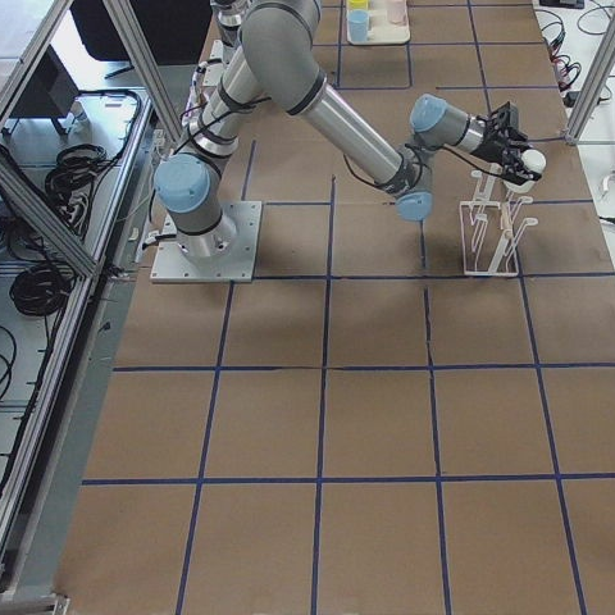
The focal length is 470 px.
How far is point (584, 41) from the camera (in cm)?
177.6
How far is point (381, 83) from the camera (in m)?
1.56
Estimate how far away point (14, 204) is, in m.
1.58
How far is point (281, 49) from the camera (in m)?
0.76
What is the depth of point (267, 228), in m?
1.26
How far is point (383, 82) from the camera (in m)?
1.56
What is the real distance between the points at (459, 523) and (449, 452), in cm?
13.1
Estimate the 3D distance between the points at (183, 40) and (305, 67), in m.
2.54
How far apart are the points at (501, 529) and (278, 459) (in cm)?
45.6
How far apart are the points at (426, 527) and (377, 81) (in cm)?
133.6
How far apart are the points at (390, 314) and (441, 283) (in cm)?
15.4
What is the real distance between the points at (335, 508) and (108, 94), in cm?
258.3
